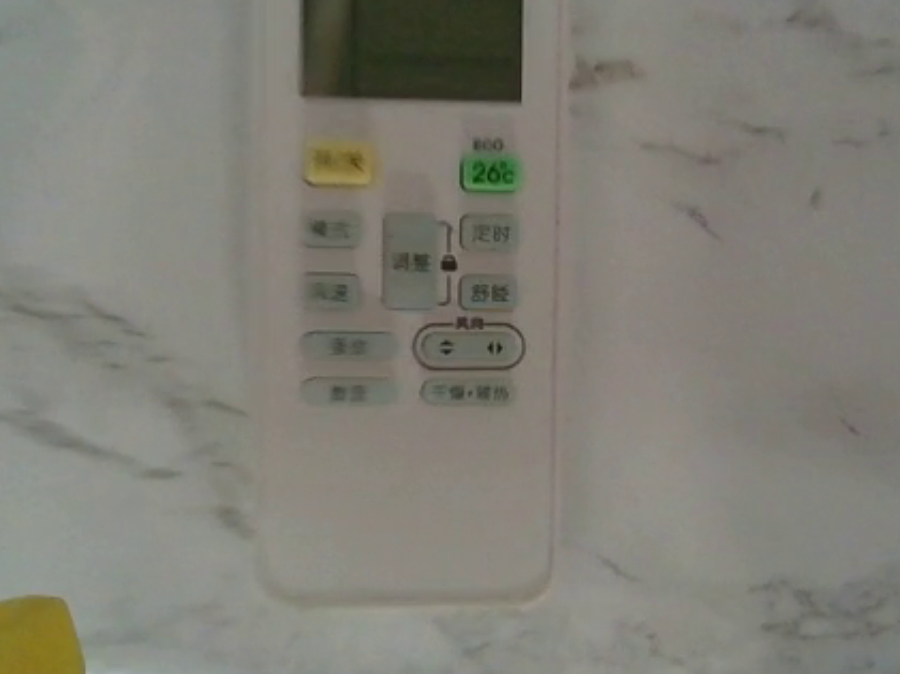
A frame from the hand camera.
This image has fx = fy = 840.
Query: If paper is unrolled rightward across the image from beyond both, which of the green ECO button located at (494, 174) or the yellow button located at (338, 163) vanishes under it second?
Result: The green ECO button
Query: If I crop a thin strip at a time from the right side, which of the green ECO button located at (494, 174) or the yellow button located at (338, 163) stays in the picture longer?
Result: The yellow button
